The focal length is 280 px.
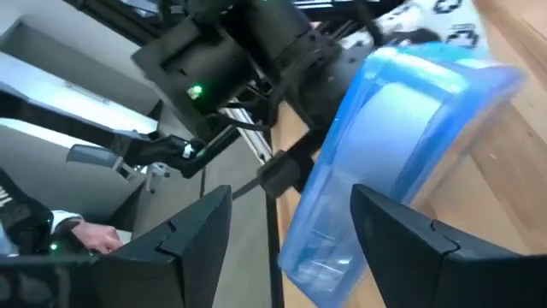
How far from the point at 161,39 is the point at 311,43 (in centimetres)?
10.3

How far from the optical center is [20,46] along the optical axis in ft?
10.423

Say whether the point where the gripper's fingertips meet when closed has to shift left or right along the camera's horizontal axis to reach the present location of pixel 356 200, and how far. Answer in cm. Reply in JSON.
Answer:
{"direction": "right", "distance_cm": 2.0}

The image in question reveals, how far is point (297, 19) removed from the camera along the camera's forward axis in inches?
8.06

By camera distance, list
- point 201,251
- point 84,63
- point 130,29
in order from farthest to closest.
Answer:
point 84,63 > point 130,29 > point 201,251

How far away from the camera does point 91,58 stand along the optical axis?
3403mm

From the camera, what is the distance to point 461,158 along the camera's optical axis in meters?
0.226

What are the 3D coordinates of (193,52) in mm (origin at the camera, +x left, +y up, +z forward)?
(53, 67, 186)

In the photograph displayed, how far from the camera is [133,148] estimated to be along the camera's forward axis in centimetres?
51.7

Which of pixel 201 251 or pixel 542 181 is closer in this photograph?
pixel 201 251

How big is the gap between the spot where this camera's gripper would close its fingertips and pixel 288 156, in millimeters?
98

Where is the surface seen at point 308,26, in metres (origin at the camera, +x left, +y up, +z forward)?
(-0.026, 0.094, 0.206)

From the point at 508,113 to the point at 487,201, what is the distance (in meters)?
0.072

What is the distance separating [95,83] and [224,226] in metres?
4.245

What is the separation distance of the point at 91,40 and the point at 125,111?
0.936 meters

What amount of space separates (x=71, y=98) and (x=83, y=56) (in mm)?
546

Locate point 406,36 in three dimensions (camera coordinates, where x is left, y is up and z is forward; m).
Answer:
(-0.106, 0.093, 0.219)

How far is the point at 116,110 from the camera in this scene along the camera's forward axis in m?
3.695

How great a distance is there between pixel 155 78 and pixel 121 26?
24.0 cm

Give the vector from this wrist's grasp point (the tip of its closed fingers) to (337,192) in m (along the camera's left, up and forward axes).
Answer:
(-0.018, 0.001, 0.013)

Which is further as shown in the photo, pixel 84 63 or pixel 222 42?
pixel 84 63

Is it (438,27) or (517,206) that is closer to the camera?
(517,206)

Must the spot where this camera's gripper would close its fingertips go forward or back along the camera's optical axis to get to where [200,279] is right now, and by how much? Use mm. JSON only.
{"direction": "back", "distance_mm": 37}

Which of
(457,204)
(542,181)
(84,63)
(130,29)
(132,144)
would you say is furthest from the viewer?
(84,63)

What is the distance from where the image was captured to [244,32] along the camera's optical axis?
0.687 ft

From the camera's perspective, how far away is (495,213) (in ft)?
0.645

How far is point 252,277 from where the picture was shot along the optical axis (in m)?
0.353
